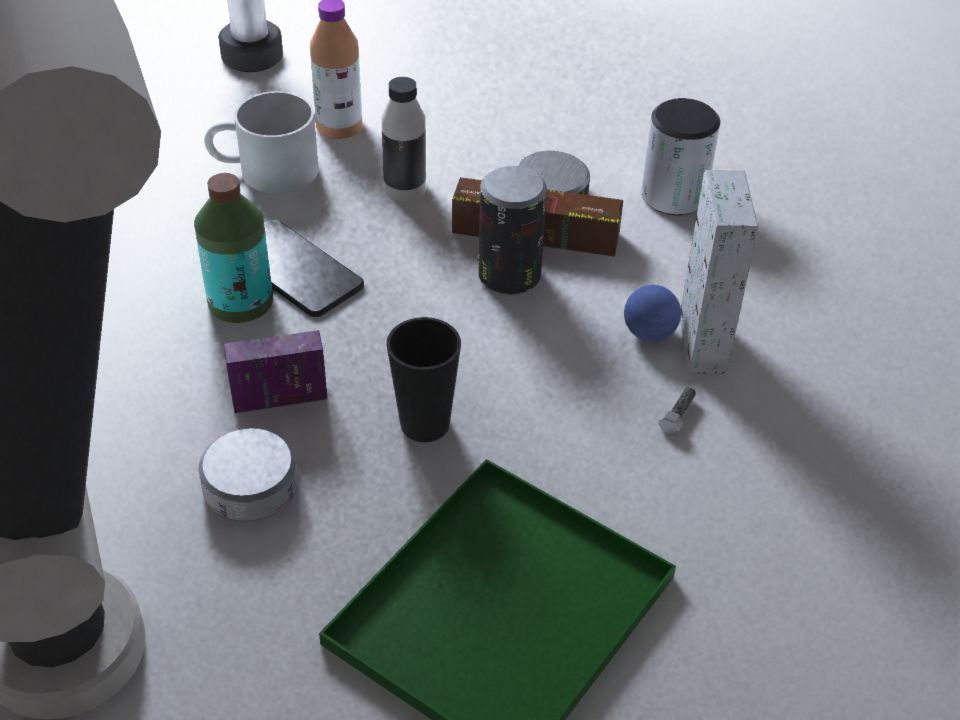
**Question:** I want to know how far the can located at (511, 229) is from the camera.
**Answer:** 4.3 feet

**Question:** Kindly provide the distance between the ball located at (652, 313) and the bottle located at (335, 73).
**Answer:** 1.6 feet

**Question:** Estimate depth: the surface at (696, 92).
**Answer:** 5.4 feet

